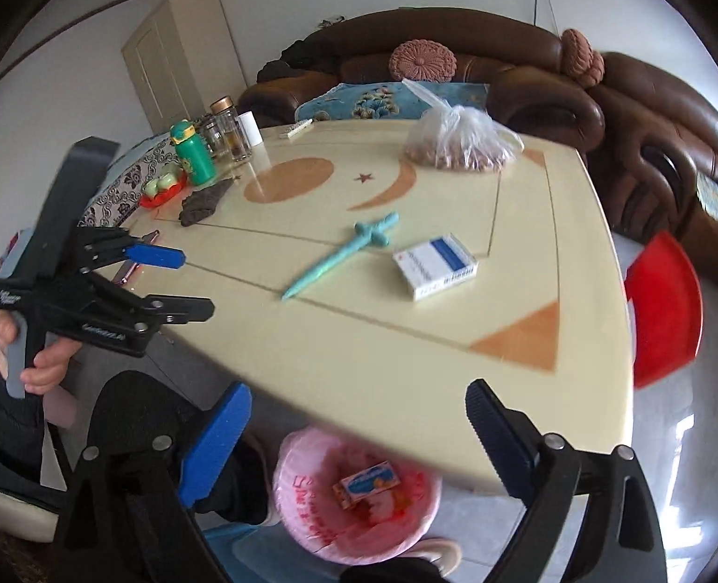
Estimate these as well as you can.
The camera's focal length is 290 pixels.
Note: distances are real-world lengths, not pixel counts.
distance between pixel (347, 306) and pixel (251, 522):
22 inches
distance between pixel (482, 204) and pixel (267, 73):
62 inches
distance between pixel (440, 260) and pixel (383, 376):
6 inches
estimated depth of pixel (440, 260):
13 inches
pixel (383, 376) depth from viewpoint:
11 inches
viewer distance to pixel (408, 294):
13 inches
